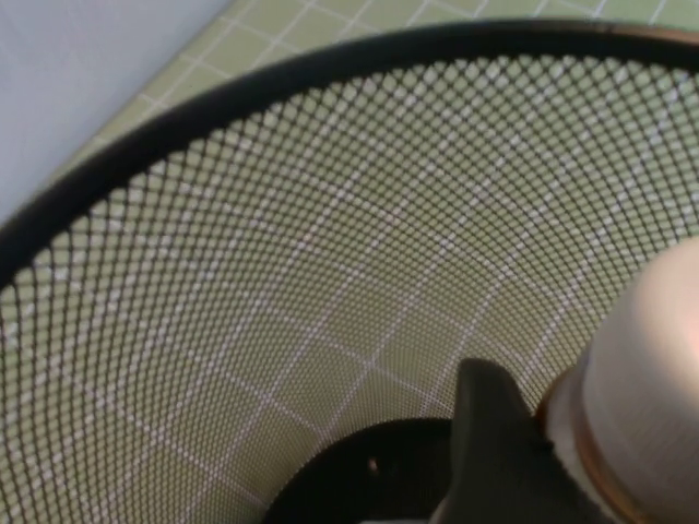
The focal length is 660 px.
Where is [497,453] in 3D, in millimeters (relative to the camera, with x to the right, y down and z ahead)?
(18, 22, 79)

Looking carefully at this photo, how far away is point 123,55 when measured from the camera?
468 millimetres

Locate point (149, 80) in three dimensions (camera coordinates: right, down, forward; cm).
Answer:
(-14.8, -14.4, 50.0)

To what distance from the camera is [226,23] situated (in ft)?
1.72

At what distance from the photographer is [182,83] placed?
1.627 feet

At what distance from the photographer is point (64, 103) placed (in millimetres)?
444

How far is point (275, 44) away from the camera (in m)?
0.51

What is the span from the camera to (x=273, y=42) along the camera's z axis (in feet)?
1.67

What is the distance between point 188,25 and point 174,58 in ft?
0.09

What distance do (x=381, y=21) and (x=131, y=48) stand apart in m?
0.19

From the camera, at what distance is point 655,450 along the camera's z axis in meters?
0.09

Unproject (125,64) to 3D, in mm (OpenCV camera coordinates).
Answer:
(-157, -148, 474)

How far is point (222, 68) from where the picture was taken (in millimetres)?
501

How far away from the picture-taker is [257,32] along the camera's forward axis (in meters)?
0.52
